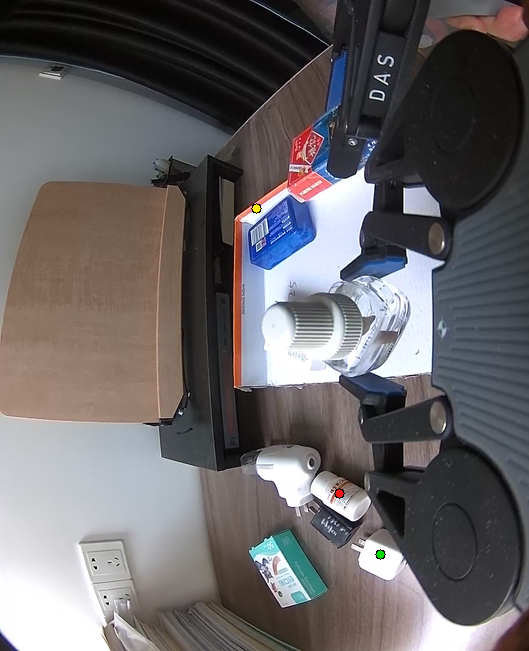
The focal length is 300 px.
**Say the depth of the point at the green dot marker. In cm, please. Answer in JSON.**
{"answer_cm": 20.4}

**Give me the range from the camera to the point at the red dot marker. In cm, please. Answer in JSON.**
{"answer_cm": 24.9}

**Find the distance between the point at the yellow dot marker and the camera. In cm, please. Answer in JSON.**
{"answer_cm": 38.0}

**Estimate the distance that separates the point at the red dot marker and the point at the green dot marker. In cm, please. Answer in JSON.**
{"answer_cm": 7.4}

